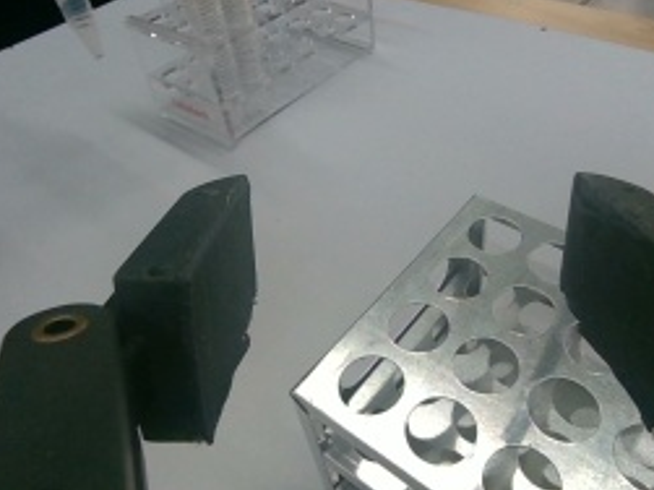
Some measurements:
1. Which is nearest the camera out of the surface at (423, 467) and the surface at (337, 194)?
The surface at (423, 467)
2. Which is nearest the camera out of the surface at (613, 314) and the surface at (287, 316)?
The surface at (613, 314)
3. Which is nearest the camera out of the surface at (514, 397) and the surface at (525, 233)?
The surface at (514, 397)
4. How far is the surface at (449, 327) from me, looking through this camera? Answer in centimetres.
Roughly 17.0 cm
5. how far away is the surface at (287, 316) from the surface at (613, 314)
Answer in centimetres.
Roughly 20.0 cm
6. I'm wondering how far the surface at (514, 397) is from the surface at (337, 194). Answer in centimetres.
Roughly 19.9 cm
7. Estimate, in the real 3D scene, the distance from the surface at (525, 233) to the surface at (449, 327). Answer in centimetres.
Roughly 4.8 cm
